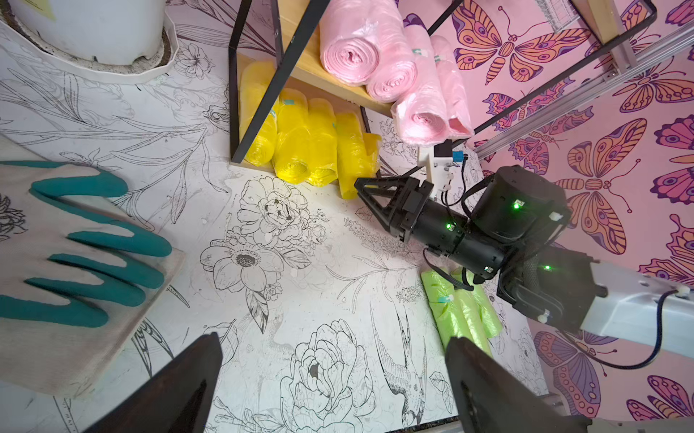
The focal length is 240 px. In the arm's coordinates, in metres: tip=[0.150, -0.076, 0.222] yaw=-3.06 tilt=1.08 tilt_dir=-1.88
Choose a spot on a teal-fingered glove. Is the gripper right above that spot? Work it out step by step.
Teal-fingered glove: pixel (75, 244)
Going straight down, the gripper lands at: (215, 349)
Error right in the picture ≈ -0.127 m
Error up in the picture ≈ 0.072 m
Picture right, in the arm's axes = (cos(yaw), sin(yaw)) = (cos(-3.06), sin(-3.06)) = (-0.997, -0.082)
Picture up, in the arm's axes = (-sin(yaw), cos(yaw)) = (0.082, -0.997)
Move = error right × picture right + error up × picture up = -0.127 × (-0.997, -0.082) + 0.072 × (0.082, -0.997) = (0.133, -0.061) m
Target = tip + move = (0.150, -0.076) + (0.133, -0.061) = (0.283, -0.137) m
Length of the move = √(0.133² + (-0.061)²) = 0.146 m
Lined up (within 0.02 m)? 0.146 ≥ 0.02, so no
